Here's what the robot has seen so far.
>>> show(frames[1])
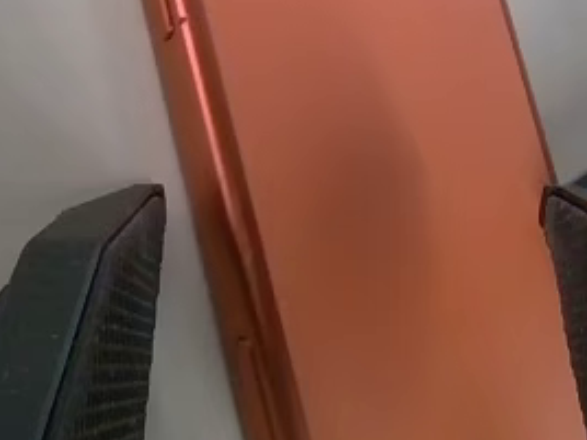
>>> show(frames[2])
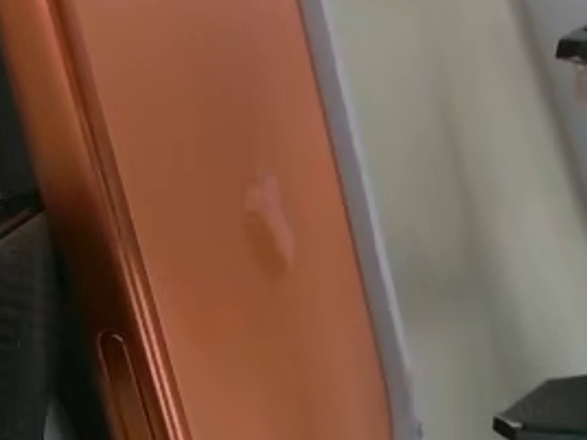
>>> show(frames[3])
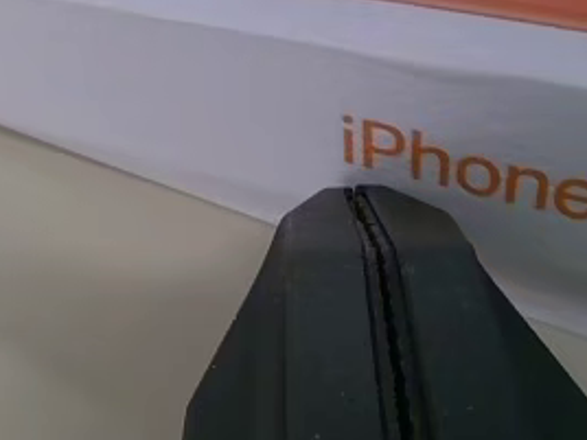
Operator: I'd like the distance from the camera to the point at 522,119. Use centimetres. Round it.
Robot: 8 cm.
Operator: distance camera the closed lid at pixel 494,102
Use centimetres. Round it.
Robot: 8 cm.
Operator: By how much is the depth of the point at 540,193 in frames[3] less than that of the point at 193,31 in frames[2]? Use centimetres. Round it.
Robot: 2 cm.
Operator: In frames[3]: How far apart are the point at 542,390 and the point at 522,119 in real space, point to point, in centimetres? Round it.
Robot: 3 cm.
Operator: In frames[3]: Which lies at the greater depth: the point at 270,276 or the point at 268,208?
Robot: The point at 268,208.
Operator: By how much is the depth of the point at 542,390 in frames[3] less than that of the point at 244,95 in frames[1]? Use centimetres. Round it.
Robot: 4 cm.
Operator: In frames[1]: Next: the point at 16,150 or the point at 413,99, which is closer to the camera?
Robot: The point at 16,150.
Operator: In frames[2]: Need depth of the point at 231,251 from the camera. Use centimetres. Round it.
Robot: 11 cm.
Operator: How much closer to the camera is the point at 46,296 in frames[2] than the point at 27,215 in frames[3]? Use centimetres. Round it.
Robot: 3 cm.
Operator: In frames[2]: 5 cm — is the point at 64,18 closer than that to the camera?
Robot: No.
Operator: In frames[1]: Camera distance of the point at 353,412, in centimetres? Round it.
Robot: 11 cm.
